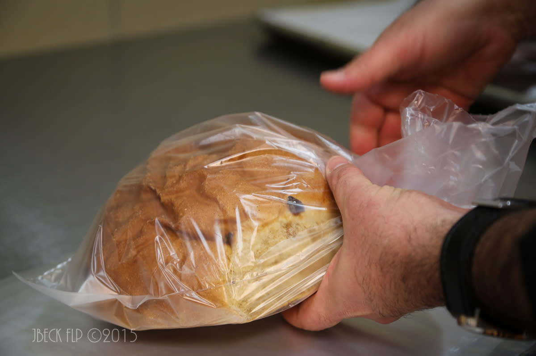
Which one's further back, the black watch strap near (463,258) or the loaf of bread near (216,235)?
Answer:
loaf of bread
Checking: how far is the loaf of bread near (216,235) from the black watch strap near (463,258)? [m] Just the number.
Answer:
0.170
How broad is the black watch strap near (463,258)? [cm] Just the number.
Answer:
1.8
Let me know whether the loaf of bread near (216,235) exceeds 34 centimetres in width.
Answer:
No.
